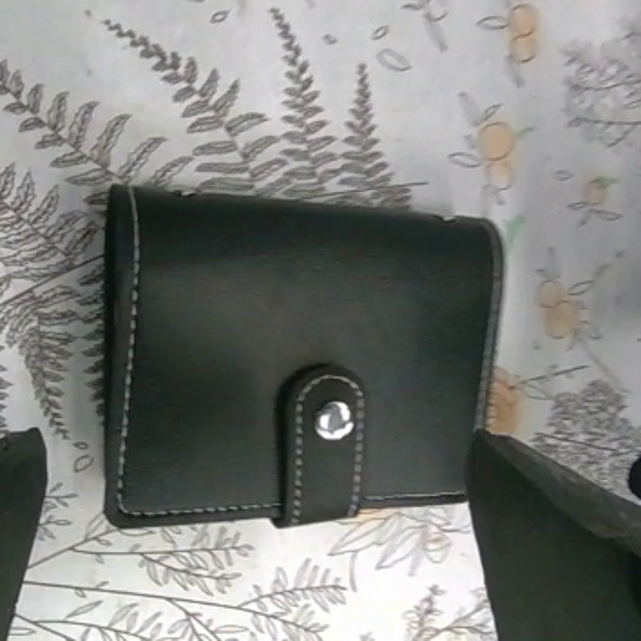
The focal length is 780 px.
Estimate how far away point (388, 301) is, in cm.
19.3
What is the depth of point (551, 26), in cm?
23.4
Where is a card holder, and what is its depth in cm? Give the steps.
Position in the image: (303, 314)
Opposite edges: (304, 201), (304, 522)
Size in the image = 522 − 201 = 321 px
True size ≈ 7.8 cm
Depth = focal length × true size ÷ size in the image = 780 × 7.8 ÷ 321 = 19.0 cm
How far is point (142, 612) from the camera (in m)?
0.20
